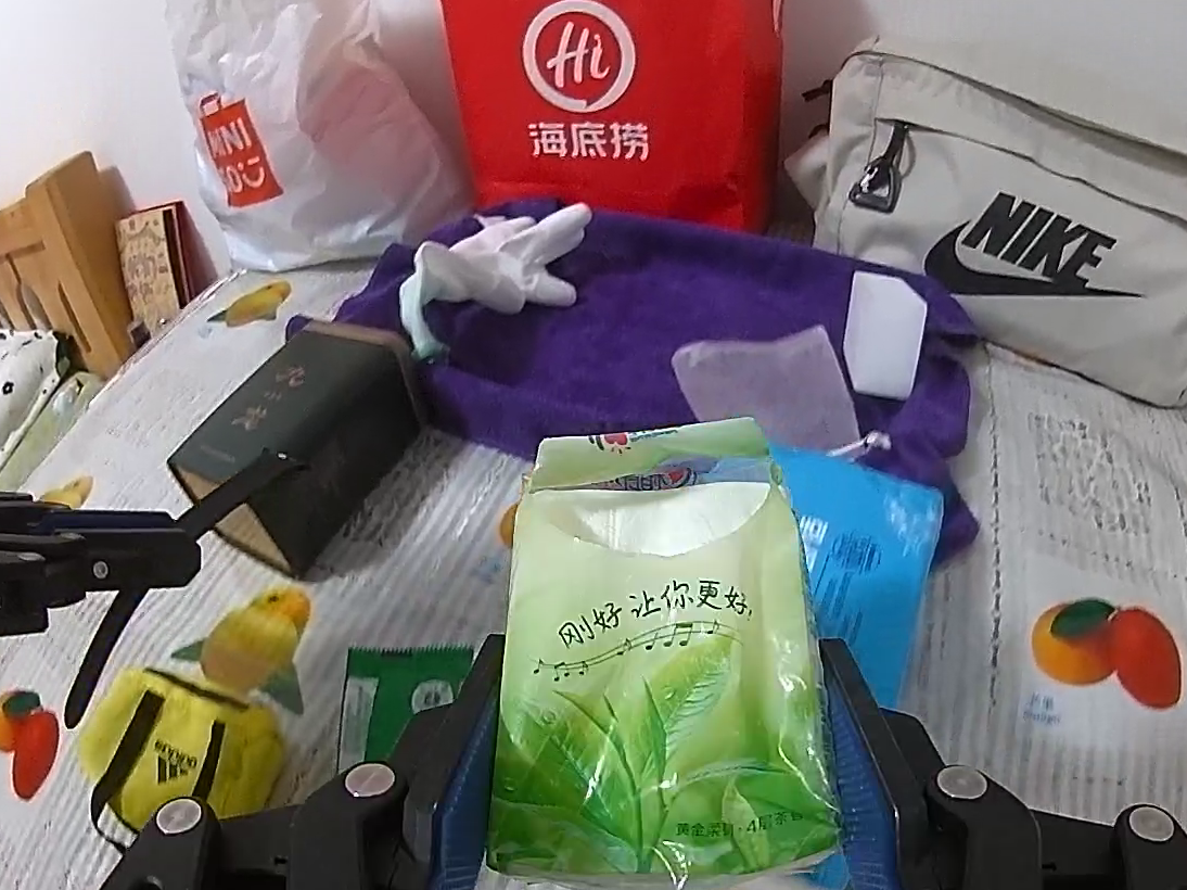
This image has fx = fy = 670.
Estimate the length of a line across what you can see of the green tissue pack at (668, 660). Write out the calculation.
Actual size ≈ 5.0 cm
Edge pixels: (502, 678), (815, 645)
Size in the image = √((815 - 502)² + (678 - 645)²) = 315 px
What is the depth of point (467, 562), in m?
0.296
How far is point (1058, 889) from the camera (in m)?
0.060
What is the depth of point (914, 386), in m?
0.322
